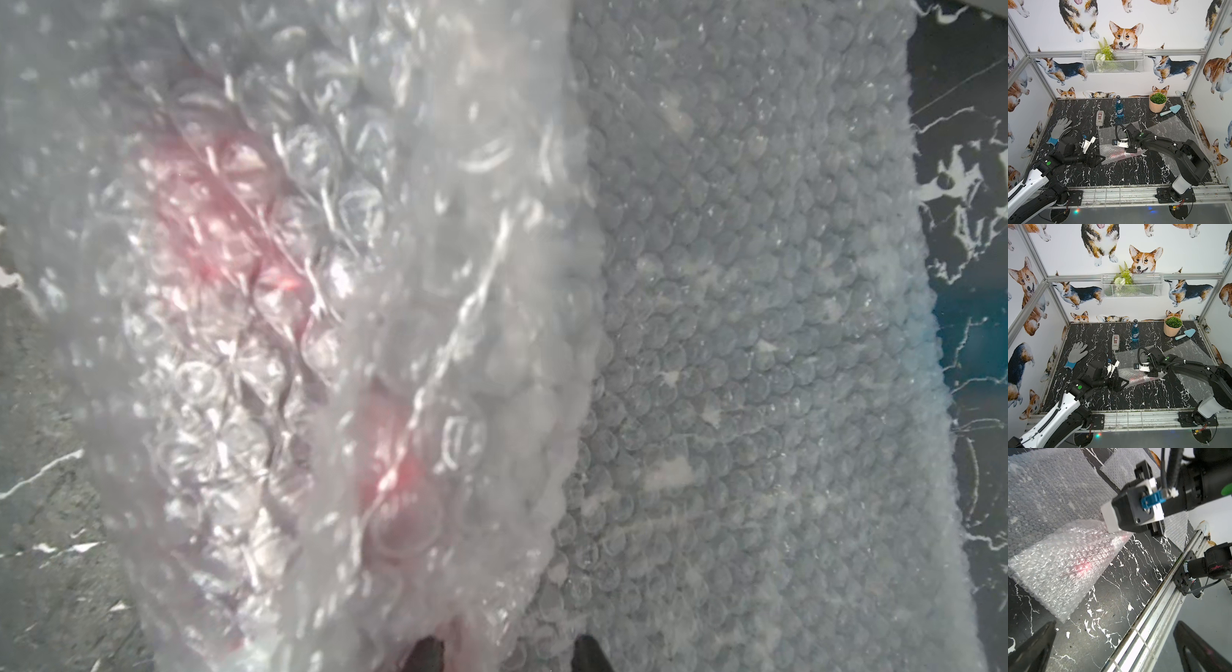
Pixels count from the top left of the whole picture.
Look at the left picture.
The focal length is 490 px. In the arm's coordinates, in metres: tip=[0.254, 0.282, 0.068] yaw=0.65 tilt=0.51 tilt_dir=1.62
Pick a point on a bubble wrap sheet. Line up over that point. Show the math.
Bubble wrap sheet: pixel (739, 318)
Where the gripper would land: (455, 550)
Error right in the image ≈ 0.100 m
Error up in the image ≈ 0.069 m
Image right, in the arm's axes = (cos(yaw), sin(yaw)) = (cos(0.65), sin(0.65)) = (0.796, 0.605)
Image up, in the arm's axes = (-sin(yaw), cos(yaw)) = (-0.605, 0.796)
Move = error right × image right + error up × image up = 0.100 × (0.796, 0.605) + 0.069 × (-0.605, 0.796) = (0.038, 0.115) m
Goal = tip + move = (0.254, 0.282) + (0.038, 0.115) = (0.292, 0.397) m
Distance to move = √(0.038² + 0.115²) = 0.121 m
Lined up before the move (within 0.02 m)? 0.121 ≥ 0.02, so no
